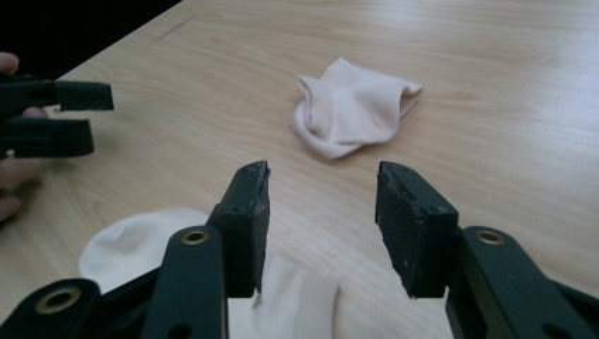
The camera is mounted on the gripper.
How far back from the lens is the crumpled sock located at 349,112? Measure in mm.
Depth: 224 mm.
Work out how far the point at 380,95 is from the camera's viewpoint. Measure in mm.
It's about 215 mm away.
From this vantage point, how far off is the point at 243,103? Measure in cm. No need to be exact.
Depth: 28 cm.
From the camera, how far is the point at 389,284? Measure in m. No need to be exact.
The depth is 0.16 m.
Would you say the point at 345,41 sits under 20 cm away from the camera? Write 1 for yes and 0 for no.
0
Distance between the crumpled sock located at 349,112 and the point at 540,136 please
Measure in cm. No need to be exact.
12 cm or so.
